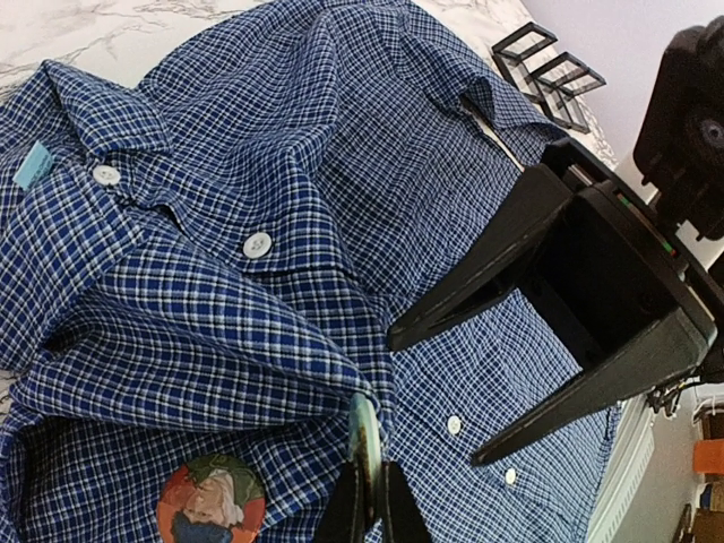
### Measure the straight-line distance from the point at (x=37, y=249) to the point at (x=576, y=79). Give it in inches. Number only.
24.9

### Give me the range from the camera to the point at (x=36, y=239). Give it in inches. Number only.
4.1

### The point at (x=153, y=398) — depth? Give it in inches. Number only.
4.6

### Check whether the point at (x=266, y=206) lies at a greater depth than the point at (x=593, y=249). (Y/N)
Y

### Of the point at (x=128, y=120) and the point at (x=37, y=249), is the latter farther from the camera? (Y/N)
N

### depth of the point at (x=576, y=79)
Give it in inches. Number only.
18.2

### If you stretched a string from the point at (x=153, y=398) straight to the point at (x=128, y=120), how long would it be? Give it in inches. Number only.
4.9

